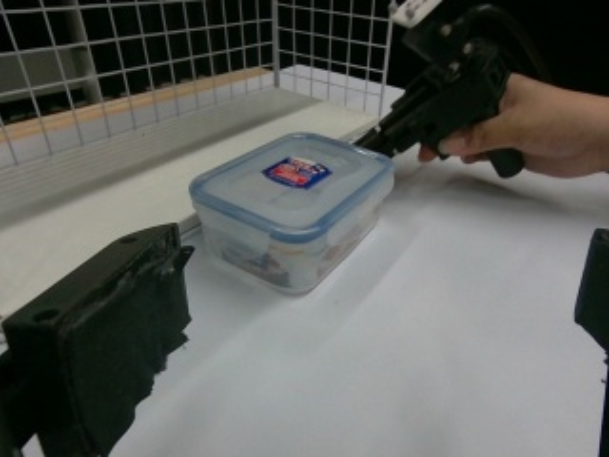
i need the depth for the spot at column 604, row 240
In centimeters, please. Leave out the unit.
7.8
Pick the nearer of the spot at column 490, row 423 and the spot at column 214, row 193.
spot at column 490, row 423
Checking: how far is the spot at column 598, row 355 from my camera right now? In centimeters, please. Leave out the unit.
21.2
